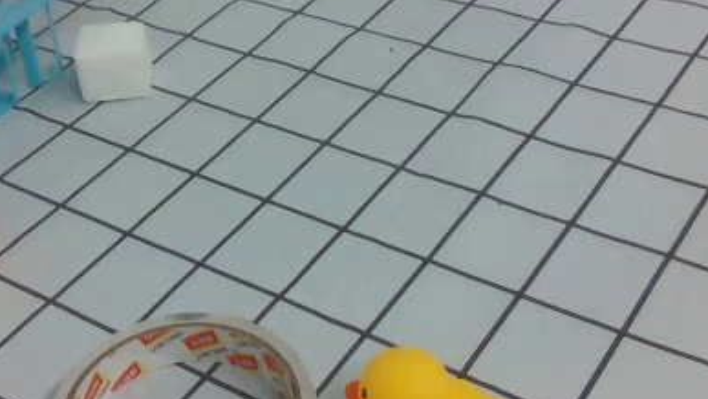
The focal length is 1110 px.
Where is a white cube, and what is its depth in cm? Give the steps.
Location: (114, 52)
Endpoints: (76, 64), (150, 58)
Apparent size = √((150 - 76)² + (64 - 58)²) = 74 px
True size ≈ 3.8 cm
Distance from the camera = focal length · true size / apparent size = 1110 · 3.8 / 74 = 57.0 cm
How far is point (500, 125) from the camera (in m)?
0.530
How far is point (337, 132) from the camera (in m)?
0.537
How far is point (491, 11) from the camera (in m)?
0.618
